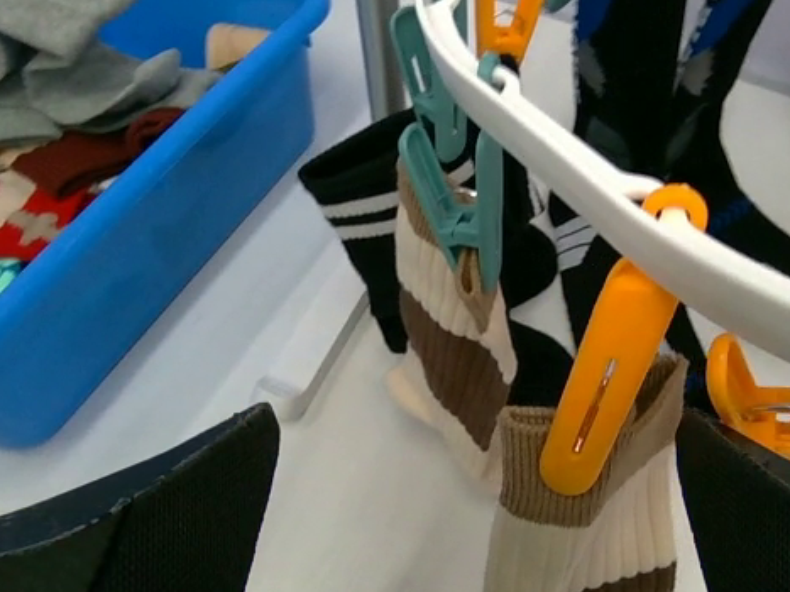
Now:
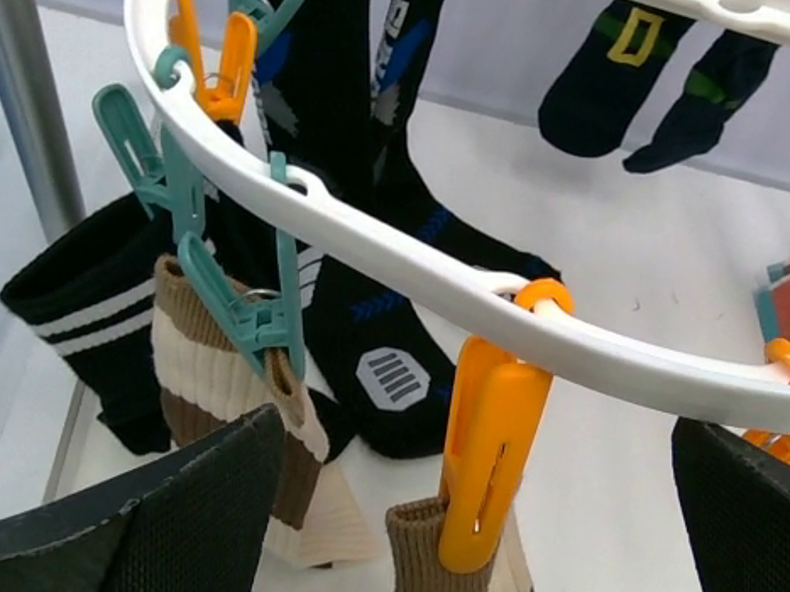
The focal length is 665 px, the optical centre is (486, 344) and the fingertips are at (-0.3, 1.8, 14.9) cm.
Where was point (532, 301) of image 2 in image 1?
[658, 207]
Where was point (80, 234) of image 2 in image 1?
[368, 137]
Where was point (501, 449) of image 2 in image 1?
[609, 365]
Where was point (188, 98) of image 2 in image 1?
[446, 10]
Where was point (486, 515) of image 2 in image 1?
[589, 436]
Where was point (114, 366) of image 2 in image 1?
[379, 260]
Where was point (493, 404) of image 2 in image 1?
[606, 315]
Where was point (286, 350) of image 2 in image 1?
[477, 252]
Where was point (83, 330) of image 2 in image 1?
[357, 220]
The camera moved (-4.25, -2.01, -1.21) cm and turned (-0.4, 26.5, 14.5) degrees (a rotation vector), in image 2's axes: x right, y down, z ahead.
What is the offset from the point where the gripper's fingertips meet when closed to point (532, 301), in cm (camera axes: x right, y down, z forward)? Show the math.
Match in image 1: (658, 207)
Lens distortion: small
Corrected for the turn = (658, 207) rotated by (0.4, -26.5, -14.5) degrees = (307, 203)
Shift in x = 307 - 532 = -225 px
Pixels from centre = 307 - 486 = -179 px
Depth = (focal length * move right - pixels from centre * move ahead) / shift = (665 * (-4.25) - (-179) * (-1.21)) / (-225) = (-2826.25 - 216.59) / (-225) = -3042.84 / (-225) = 13.5 cm
Right of the camera = (x - centre x) * depth / focal length = (532 - 486) * 13.5 / 665 = 0.9 cm
Down from the camera = (y - centre y) * depth / focal length = (301 - 344) * 13.5 / 665 = -0.9 cm
Offset = (right, down, depth) - fingertips = (0.9, -0.9, 13.5) - (-0.3, 1.8, 14.9) = (1.2, -2.7, -1.4) cm
If I closed now, would that point be between the fingertips? no
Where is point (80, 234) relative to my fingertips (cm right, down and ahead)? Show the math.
Match in image 1: (368, 137)
Lens distortion: small
Corrected for the turn = (368, 137) rotated by (0.4, -26.5, -14.5) degrees = (-73, 171)
Shift in x = -73 - 80 = -153 px
Pixels from centre = -73 - 486 = -559 px
Depth = (focal length * move right - pixels from centre * move ahead) / shift = (665 * (-4.25) - (-559) * (-1.21)) / (-153) = (-2826.25 - 676.39) / (-153) = -3502.64 / (-153) = 22.9 cm
Right of the camera ~ -14.2 cm
Down from the camera ~ -3.8 cm
Offset = (right, down, depth) - fingertips = (-14.2, -3.8, 22.9) - (-0.3, 1.8, 14.9) = (-13.9, -5.6, 8.0) cm
If I closed now, would that point be between the fingertips? no
